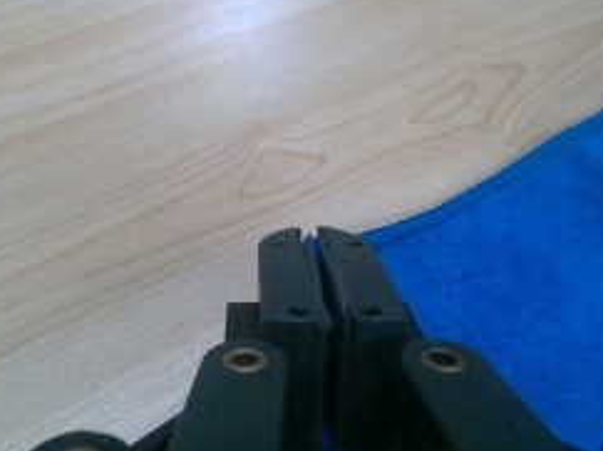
the depth at the spot at (x=55, y=400)?
A: 12 centimeters B: 7 centimeters C: 21 centimeters
A
Please tell me the depth of the spot at (x=539, y=192) as seen from the camera.
A: 18 centimeters B: 55 centimeters C: 32 centimeters
A
What distance is the spot at (x=388, y=65) from the camera at?
A: 12 centimeters B: 21 centimeters
B
Can you tell how far the spot at (x=60, y=18) is from the camera?
A: 19 centimeters B: 9 centimeters
A
